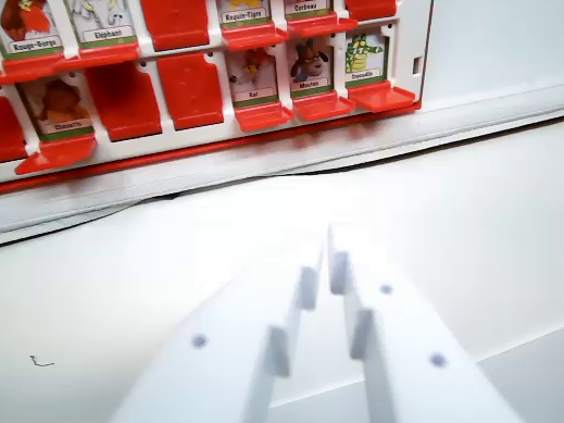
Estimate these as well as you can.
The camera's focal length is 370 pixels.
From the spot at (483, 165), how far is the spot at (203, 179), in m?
roughly 0.180 metres
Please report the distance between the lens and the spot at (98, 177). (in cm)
That's 20.3 centimetres.
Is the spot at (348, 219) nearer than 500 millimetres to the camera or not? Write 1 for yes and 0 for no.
1
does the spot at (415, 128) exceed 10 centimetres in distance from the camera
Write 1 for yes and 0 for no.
1
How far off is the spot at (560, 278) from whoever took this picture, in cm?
That's 23.6 centimetres.
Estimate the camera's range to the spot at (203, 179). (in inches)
I'd say 8.3 inches.
